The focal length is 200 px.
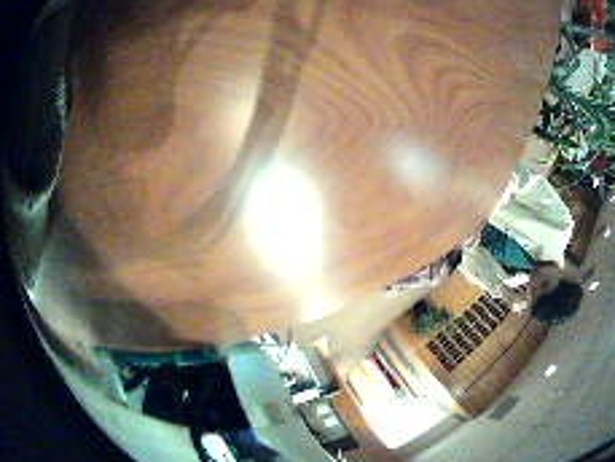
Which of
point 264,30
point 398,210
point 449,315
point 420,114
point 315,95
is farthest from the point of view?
point 449,315

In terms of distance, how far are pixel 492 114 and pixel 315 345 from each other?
350.5 cm

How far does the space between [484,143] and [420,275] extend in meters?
0.516

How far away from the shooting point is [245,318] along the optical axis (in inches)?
8.25

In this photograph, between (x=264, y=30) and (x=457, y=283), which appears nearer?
(x=264, y=30)

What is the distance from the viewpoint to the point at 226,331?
22.1 centimetres

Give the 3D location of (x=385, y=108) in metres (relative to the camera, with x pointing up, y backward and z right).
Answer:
(0.069, -0.094, 0.042)

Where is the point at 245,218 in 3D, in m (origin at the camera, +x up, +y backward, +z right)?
(0.006, -0.122, -0.037)

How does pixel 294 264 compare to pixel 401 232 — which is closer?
pixel 294 264

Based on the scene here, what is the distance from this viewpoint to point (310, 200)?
0.127 meters

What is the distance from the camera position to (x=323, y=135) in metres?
0.098

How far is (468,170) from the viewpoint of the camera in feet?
0.544

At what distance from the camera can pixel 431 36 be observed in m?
0.063

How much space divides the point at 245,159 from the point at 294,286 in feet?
0.421

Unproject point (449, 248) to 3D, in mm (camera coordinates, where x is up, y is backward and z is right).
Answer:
(-45, -306, 245)

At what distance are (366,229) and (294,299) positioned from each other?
103mm

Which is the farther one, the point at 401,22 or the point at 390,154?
the point at 390,154

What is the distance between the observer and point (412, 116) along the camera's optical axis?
10.2 cm

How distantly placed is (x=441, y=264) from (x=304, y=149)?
0.624 m

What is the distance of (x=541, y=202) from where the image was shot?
0.408 meters

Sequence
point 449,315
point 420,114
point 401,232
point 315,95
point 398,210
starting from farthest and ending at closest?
1. point 449,315
2. point 401,232
3. point 398,210
4. point 420,114
5. point 315,95

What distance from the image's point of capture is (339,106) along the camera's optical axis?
8.7 cm

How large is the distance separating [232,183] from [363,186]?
0.273 feet
